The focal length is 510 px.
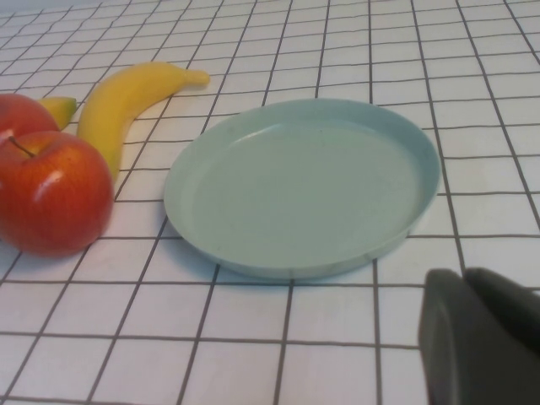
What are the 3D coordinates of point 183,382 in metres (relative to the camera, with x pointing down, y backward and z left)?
(0.087, -0.264, 0.044)

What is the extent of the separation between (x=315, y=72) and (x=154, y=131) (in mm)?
170

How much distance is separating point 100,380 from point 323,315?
4.86 inches

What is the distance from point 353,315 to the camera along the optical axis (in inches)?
11.07

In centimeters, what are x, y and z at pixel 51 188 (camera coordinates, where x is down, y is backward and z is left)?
(-1.5, -30.6, 12.8)

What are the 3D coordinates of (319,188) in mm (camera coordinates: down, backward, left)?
(-18, -365, -36)

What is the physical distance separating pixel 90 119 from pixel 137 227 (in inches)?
4.33

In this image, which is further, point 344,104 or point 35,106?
point 344,104

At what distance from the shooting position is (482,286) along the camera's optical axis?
0.10 metres

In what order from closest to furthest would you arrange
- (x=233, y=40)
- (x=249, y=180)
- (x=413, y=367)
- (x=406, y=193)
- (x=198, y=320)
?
1. (x=413, y=367)
2. (x=198, y=320)
3. (x=406, y=193)
4. (x=249, y=180)
5. (x=233, y=40)

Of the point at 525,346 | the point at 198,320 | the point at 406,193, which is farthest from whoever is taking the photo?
the point at 406,193

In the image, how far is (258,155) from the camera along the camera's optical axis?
16.03 inches

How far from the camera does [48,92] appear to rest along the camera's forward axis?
0.57 m

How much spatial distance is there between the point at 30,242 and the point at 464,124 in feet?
1.07

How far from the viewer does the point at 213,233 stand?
1.133ft

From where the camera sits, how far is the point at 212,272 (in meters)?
0.32

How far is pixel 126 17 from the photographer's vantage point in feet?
2.37

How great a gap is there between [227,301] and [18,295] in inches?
5.42

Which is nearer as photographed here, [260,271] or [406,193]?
[260,271]

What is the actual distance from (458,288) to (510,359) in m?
0.03

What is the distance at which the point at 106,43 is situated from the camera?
654mm

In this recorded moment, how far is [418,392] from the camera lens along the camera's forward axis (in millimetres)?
243

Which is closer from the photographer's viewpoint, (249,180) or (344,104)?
(249,180)
